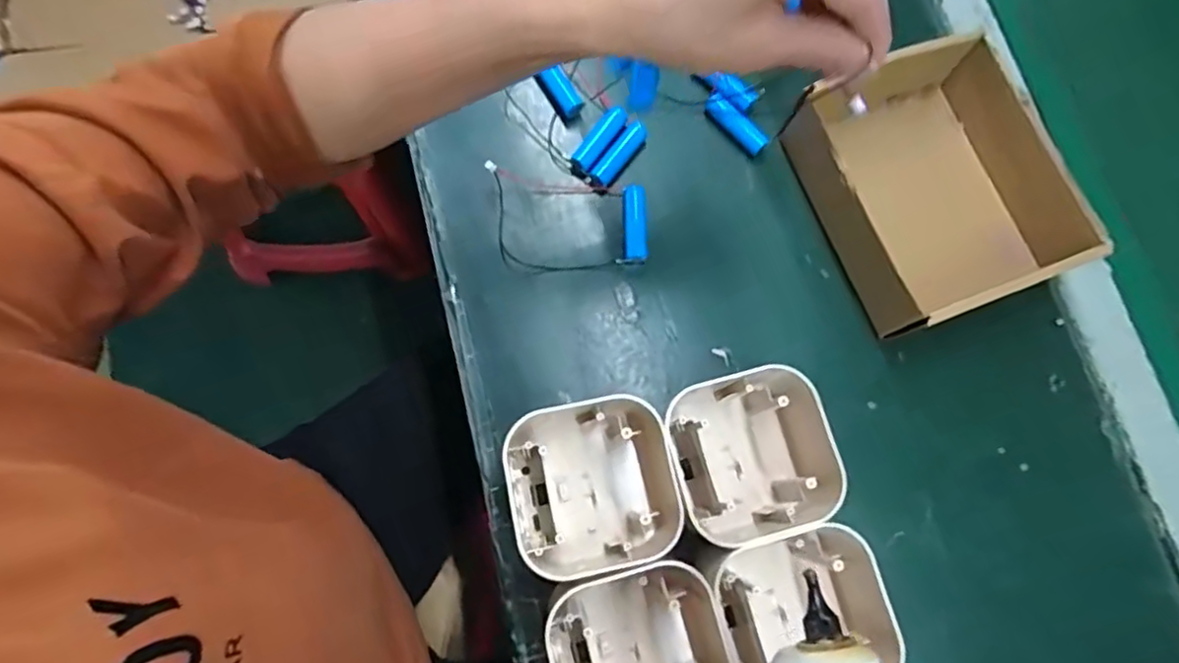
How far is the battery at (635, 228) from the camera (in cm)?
43.3
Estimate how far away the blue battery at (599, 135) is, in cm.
44.7
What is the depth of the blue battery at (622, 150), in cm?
44.6
